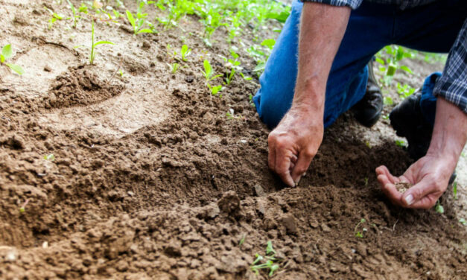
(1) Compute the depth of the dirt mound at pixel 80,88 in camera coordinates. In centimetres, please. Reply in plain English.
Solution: Looking through the camera, the dirt mound at pixel 80,88 is about 124.1 centimetres away.
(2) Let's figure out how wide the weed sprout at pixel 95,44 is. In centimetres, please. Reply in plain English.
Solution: The estimated width of the weed sprout at pixel 95,44 is 6.5 centimetres.
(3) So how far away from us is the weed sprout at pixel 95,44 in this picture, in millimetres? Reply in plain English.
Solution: The distance from the camera to the weed sprout at pixel 95,44 is 1301 millimetres.
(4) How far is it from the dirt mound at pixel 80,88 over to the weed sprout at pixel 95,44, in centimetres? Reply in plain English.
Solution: The straight-line distance between the dirt mound at pixel 80,88 and the weed sprout at pixel 95,44 is 14.6 centimetres.
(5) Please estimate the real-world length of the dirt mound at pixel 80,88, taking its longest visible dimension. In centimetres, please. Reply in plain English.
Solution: The longest measurement of the dirt mound at pixel 80,88 is around 19.7 centimetres.
